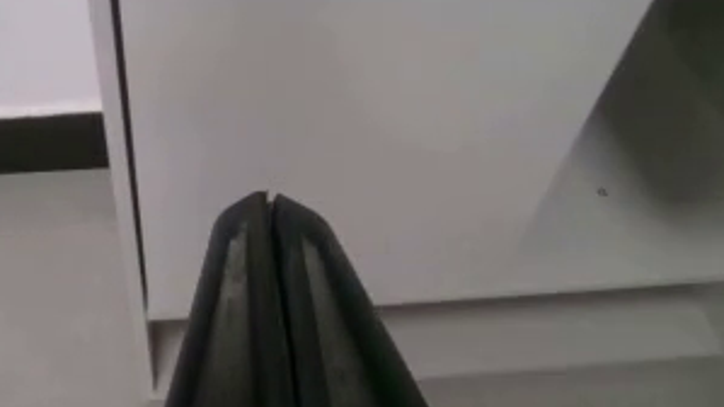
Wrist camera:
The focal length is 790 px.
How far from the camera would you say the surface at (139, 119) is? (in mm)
The distance from the camera to the surface at (139, 119) is 331 mm.
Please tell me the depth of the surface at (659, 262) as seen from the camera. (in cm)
The camera is separated from the surface at (659, 262) by 54.1 cm.
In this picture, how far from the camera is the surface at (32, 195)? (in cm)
Seen from the camera, the surface at (32, 195) lies at a depth of 63.4 cm.
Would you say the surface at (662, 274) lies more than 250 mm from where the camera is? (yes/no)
yes
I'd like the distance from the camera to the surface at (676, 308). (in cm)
In camera coordinates, the surface at (676, 308) has a depth of 65.2 cm.
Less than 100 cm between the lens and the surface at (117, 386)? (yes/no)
yes
